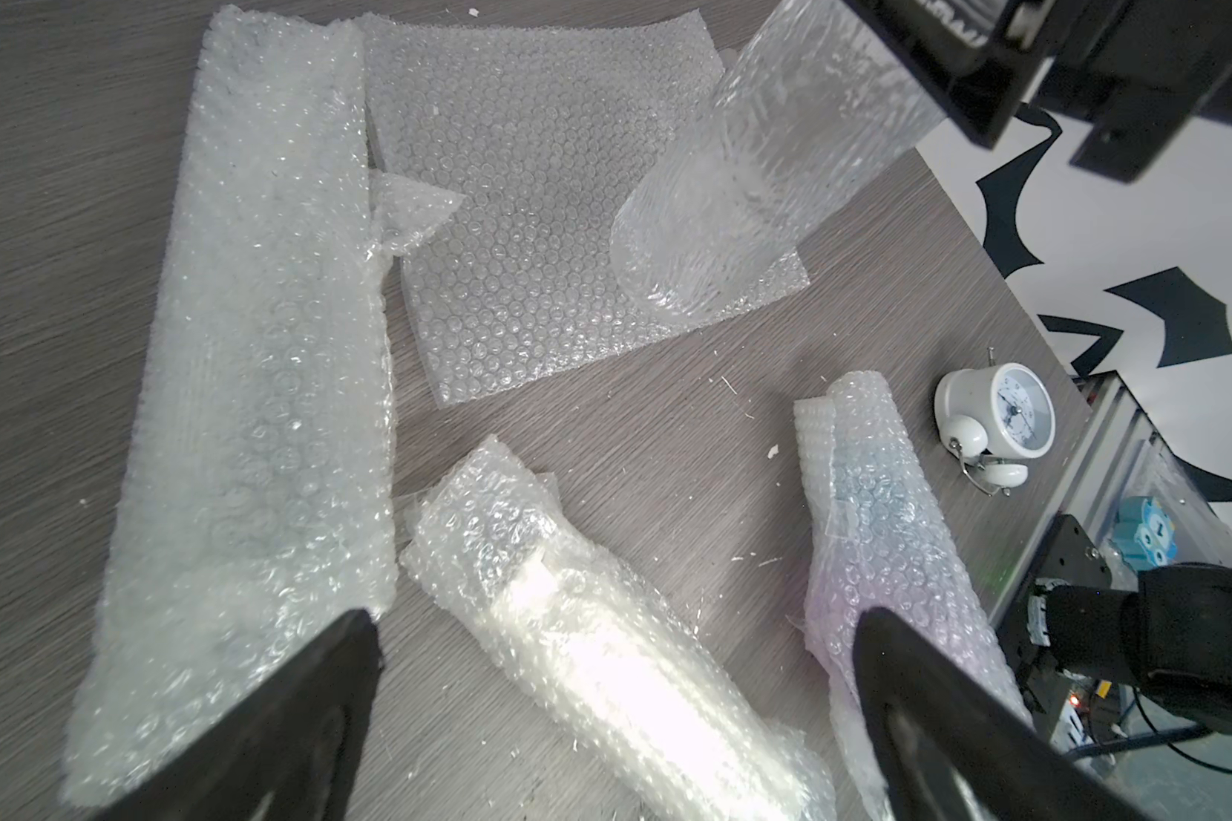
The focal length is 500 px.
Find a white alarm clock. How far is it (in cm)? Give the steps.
Position in the image: (992, 404)
Endpoints: (940, 436), (1054, 420)
Size in pixels = sqrt((1054 - 940)^2 + (436 - 420)^2) = 115 px
Actual size ≈ 9.6 cm
Distance = focal length * actual size / size in pixels = 500 * 9.6 / 115 = 41.7 cm
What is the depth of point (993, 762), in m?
0.06
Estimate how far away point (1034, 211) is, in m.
0.56
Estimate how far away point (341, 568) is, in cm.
19.0
